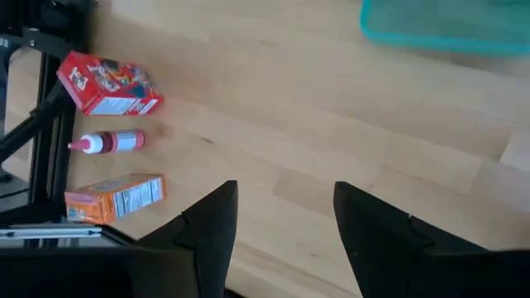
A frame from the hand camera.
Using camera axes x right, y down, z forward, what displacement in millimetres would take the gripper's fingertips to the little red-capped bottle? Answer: (-241, -26, 289)
